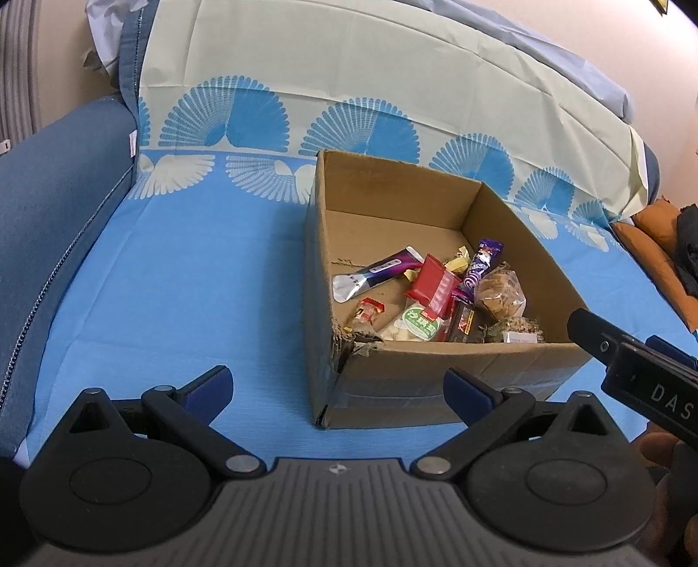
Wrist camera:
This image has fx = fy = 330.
I need to know: is the red packet at (432, 286) nearer the camera than the green-label pack at (417, 325) is? (Y/N)
N
Which is farther out, the spot at (546, 158) or the spot at (94, 124)?
The spot at (546, 158) is more distant.
Tell me how far into the scene the purple-silver bar at (375, 273) sits, measured from the camera.
It's 39.1 cm away.
What is the direct line distance between the green-label pack at (417, 325) and the red packet at (432, 286)?
The distance is about 7.7 cm.
In this image, which is closer: the purple wrapper at (482, 262) or the spot at (235, 196)?
Pretty sure it's the purple wrapper at (482, 262).
Is the camera more than 23 cm away from the blue sheet at (175, 297)? (Y/N)
Y
Please tell me whether the spot at (228, 483) or the spot at (531, 290) is farther from the camera.
The spot at (531, 290) is more distant.
What's the distance to the spot at (539, 356) from the camera position?
It's about 23.2 cm away.
